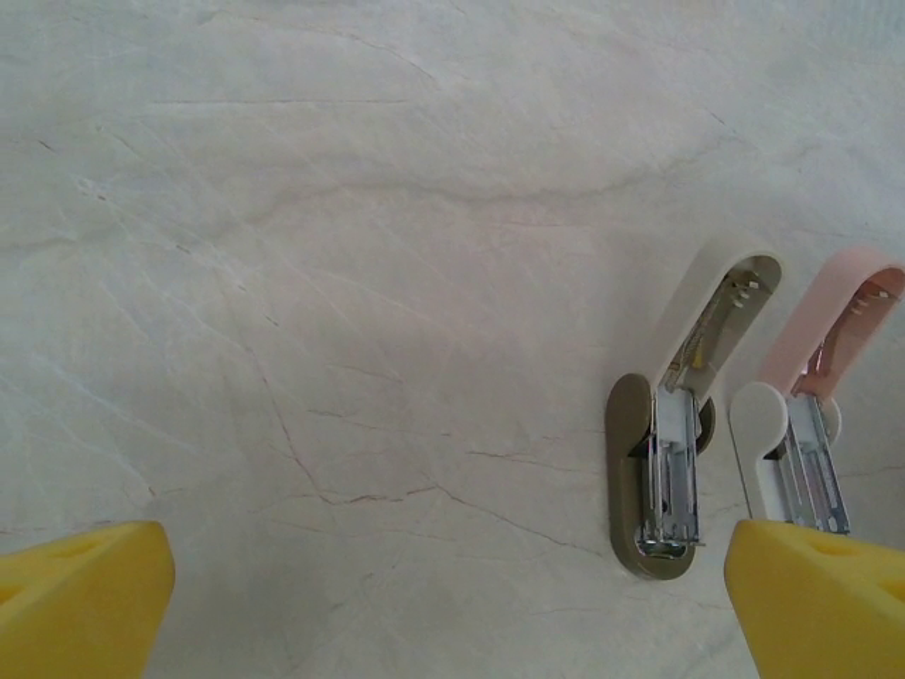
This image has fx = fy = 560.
The left/right gap between the gripper fingers and the pink stapler at 784,416 measures twelve centimetres right.
The gripper's remaining advance to be level with the pink stapler at 784,416 is nine centimetres.
